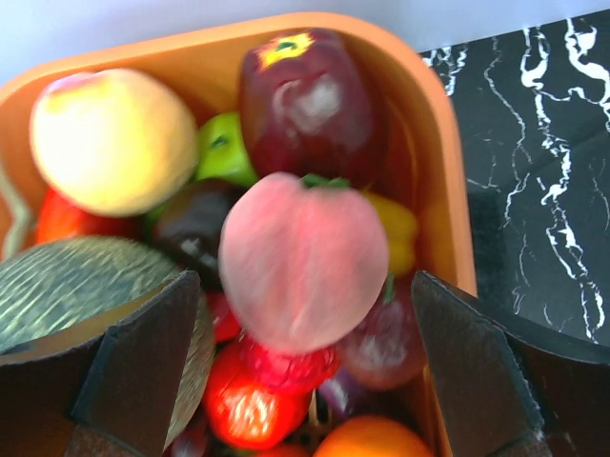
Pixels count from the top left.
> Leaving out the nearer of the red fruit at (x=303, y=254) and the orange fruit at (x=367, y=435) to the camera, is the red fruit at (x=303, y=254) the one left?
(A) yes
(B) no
B
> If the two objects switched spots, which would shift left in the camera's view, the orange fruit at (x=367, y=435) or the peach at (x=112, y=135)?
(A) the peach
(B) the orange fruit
B
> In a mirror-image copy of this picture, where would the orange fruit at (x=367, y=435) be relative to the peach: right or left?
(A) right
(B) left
B
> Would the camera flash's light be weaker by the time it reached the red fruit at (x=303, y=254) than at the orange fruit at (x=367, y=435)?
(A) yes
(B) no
B
